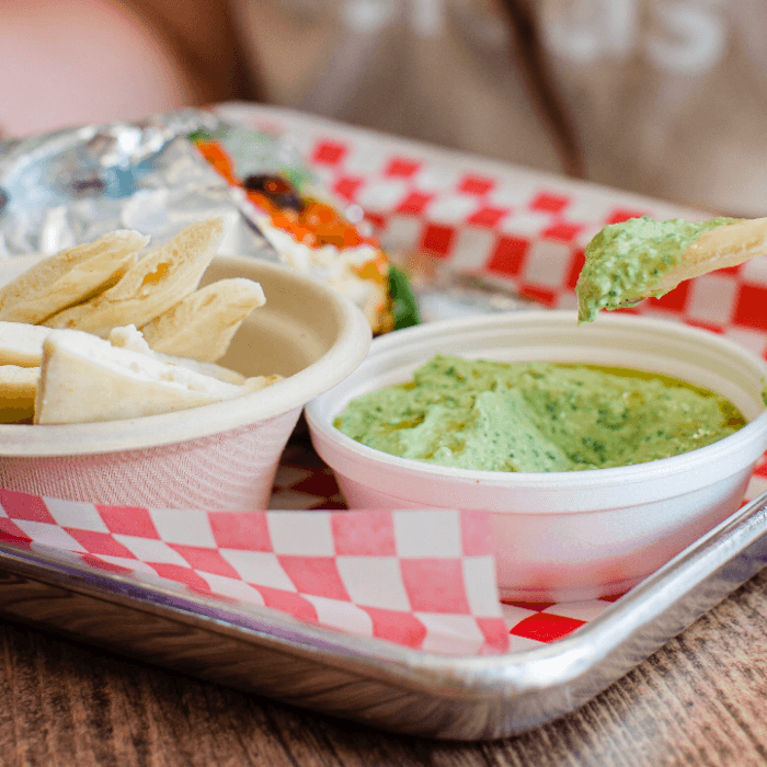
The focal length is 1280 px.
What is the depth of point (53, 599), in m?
0.305
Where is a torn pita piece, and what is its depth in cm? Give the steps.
Pixel: (114, 382)
Edge pixels: (39, 376), (248, 389)
Size in pixels = sqrt((248 - 39)^2 + (389 - 376)^2) = 209 px
Real size ≈ 4.7 cm
Distance from the camera = focal length * real size / size in pixels = 1280 * 4.7 / 209 = 28.8 cm
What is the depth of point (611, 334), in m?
0.394
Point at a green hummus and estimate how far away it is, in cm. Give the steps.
Pixel: (538, 418)
Edge pixels: (338, 418), (742, 418)
Size in pixels = 742 - 338 = 404 px
Real size ≈ 10.9 cm
Distance from the camera = focal length * real size / size in pixels = 1280 * 10.9 / 404 = 34.5 cm
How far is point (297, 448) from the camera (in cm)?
40.3
